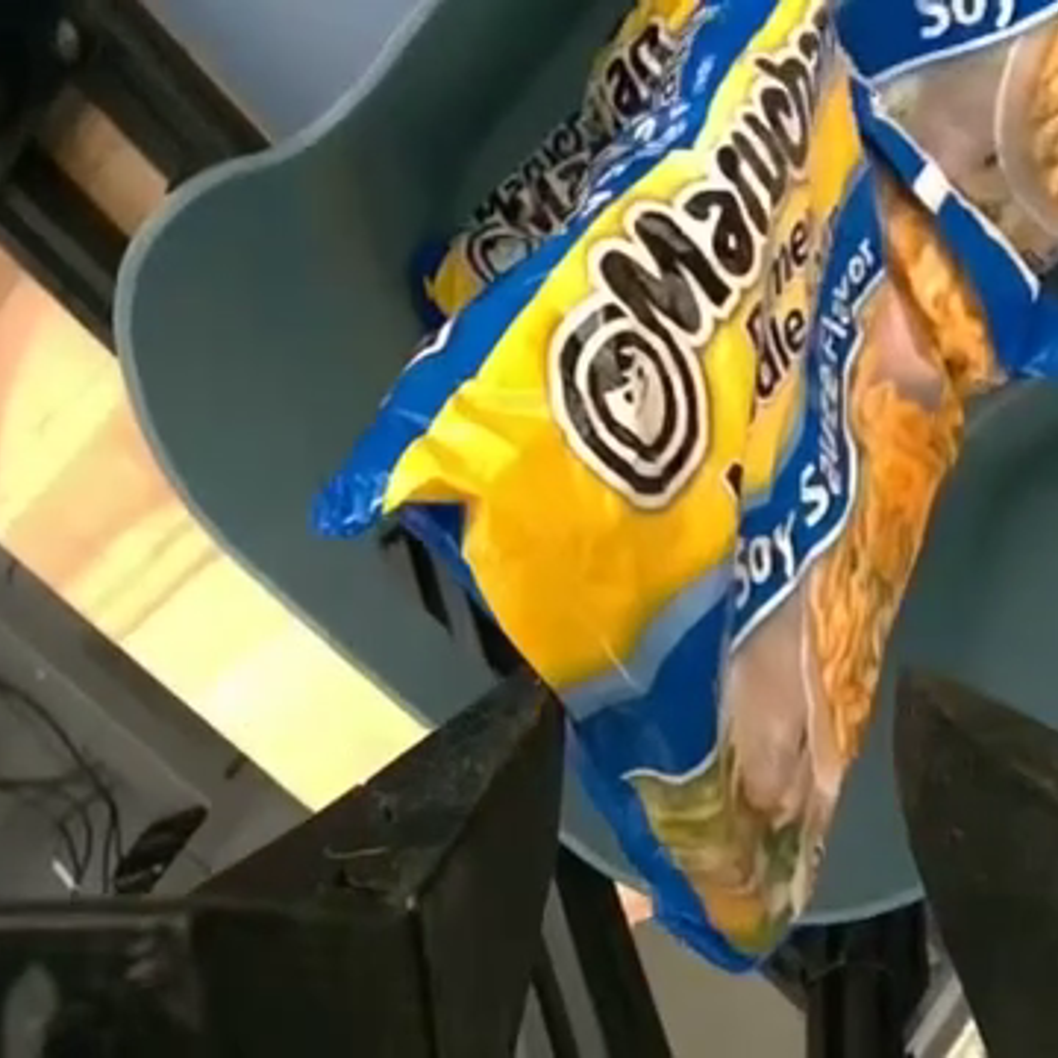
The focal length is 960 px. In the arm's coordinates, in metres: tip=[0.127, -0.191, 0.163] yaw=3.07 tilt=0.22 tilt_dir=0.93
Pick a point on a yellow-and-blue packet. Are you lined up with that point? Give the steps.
Yellow-and-blue packet: at (695, 468)
Spot straight below the gripper: (732, 683)
Error right in the image ~ -0.005 m
Error up in the image ~ 0.025 m
Image right, in the arm's axes = (cos(yaw), sin(yaw)) = (cos(3.07), sin(3.07)) = (-0.997, 0.072)
Image up, in the arm's axes = (-sin(yaw), cos(yaw)) = (-0.072, -0.997)
Move = error right * image right + error up * image up = -0.005 * (-0.997, 0.072) + 0.025 * (-0.072, -0.997) = (0.003, -0.025) m
New position = tip + move = (0.127, -0.191) + (0.003, -0.025) = (0.130, -0.216) m
Distance to move = sqrt(0.003**2 + (-0.025)**2) = 0.025 m
Lined up (within 0.02 m)? 0.025 >= 0.02, so no
